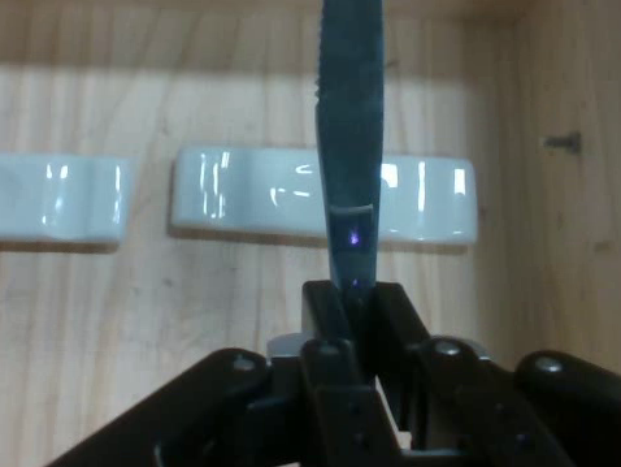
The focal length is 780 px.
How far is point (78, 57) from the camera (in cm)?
30.9
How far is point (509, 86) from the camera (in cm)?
31.0
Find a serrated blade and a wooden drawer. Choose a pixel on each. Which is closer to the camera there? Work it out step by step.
Serrated blade: pixel (351, 70), depth ≈ 17.5 cm
Wooden drawer: pixel (126, 14), depth ≈ 31.4 cm
Comparison: 17.5 < 31.4
Closer to the camera: serrated blade
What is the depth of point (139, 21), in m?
0.31
